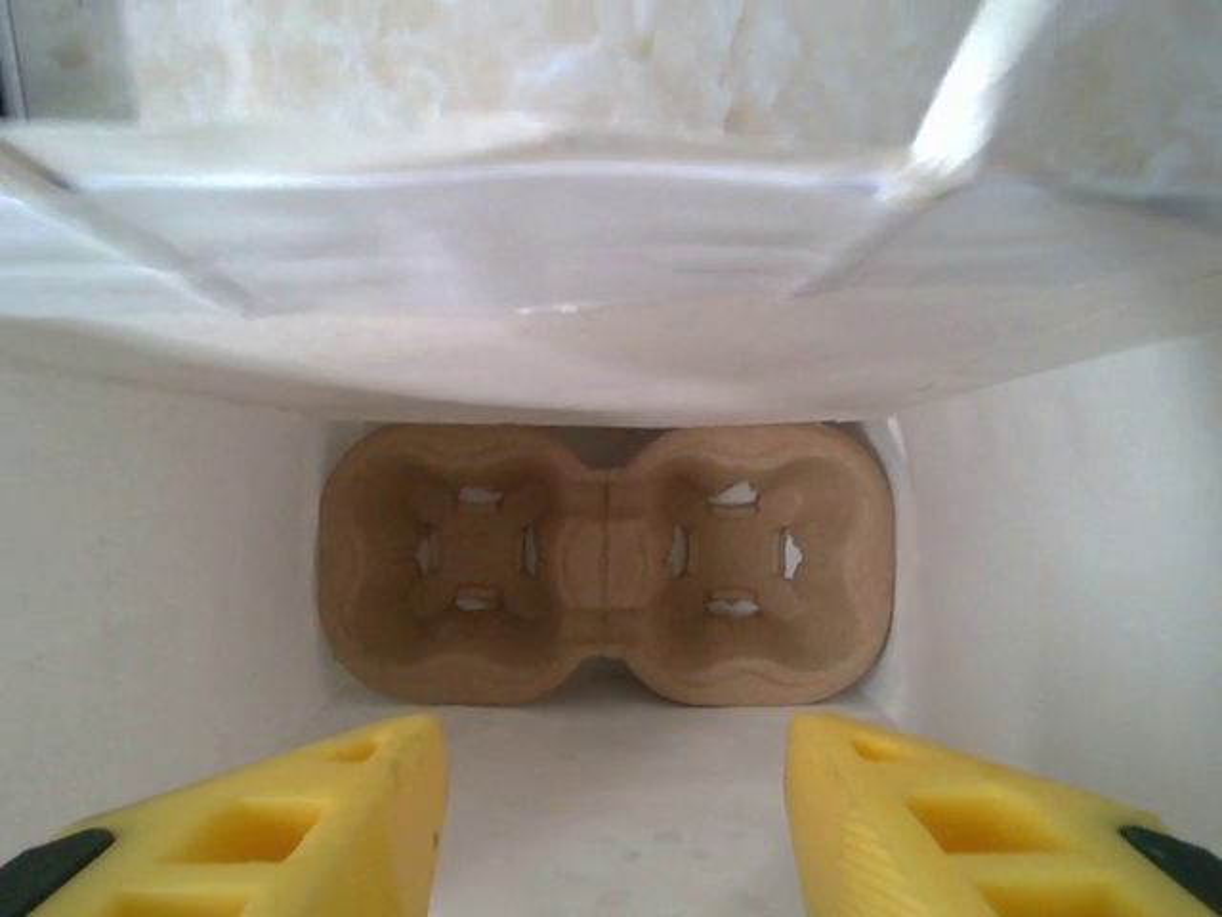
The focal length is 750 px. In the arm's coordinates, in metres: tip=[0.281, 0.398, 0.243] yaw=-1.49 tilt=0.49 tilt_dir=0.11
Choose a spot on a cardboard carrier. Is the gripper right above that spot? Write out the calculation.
Cardboard carrier: at (608, 564)
Spot straight below the gripper: (618, 581)
Offset right in the picture ~ -0.004 m
Offset up in the picture ~ 0.006 m
Picture right, in the arm's axes = (cos(yaw), sin(yaw)) = (cos(-1.49), sin(-1.49)) = (0.081, -0.997)
Picture up, in the arm's axes = (-sin(yaw), cos(yaw)) = (0.997, 0.081)
Move = offset right * picture right + offset up * picture up = -0.004 * (0.081, -0.997) + 0.006 * (0.997, 0.081) = (0.006, 0.004) m
Goal = tip + move = (0.281, 0.398) + (0.006, 0.004) = (0.287, 0.402) m
Distance to move = sqrt(0.006**2 + 0.004**2) = 0.007 m
Lined up (within 0.02 m)? 0.007 < 0.02, so yes
